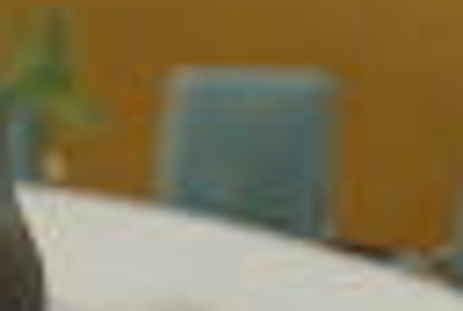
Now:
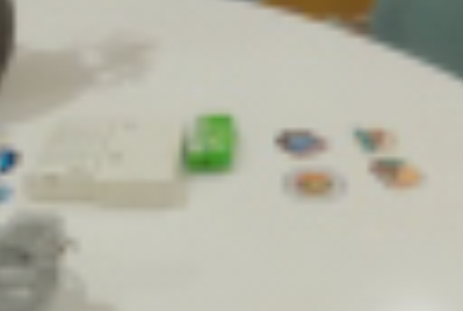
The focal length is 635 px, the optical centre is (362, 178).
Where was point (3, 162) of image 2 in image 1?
out of view
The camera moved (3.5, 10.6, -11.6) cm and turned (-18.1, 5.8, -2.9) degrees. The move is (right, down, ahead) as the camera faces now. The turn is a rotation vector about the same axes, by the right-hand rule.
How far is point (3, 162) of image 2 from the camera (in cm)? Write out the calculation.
Same point in image 1: out of view, so can't triangulate
Estimated depth ≈ 58.6 cm
